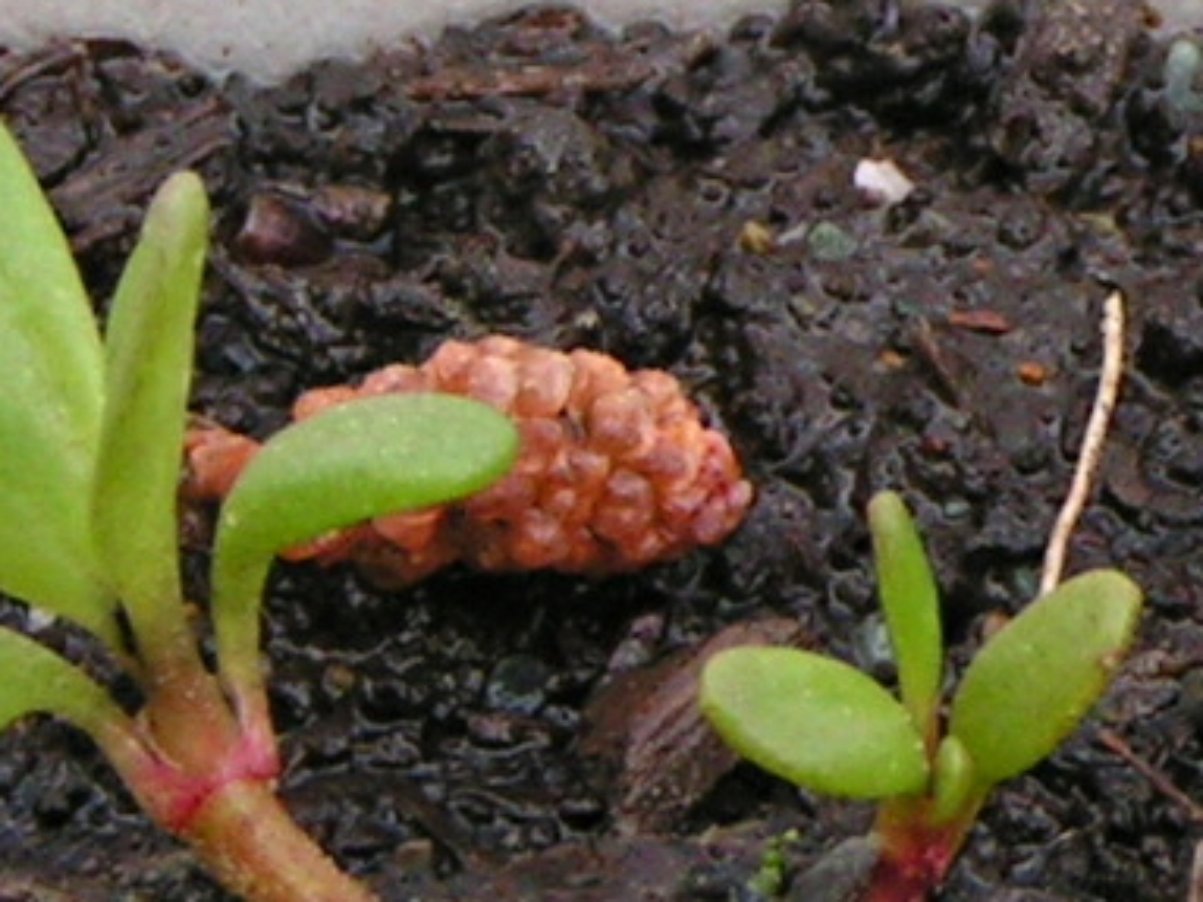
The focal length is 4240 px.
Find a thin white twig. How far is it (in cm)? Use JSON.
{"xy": [1091, 441], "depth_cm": 13.6}
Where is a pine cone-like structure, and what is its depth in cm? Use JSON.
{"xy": [560, 479], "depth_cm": 13.0}
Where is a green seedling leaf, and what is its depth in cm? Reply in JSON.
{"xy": [149, 419], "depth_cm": 11.2}
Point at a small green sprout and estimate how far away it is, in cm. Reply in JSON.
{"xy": [39, 457], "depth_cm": 11.3}
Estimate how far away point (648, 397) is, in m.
0.133
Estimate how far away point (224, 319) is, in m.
0.140
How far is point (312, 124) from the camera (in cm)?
14.6
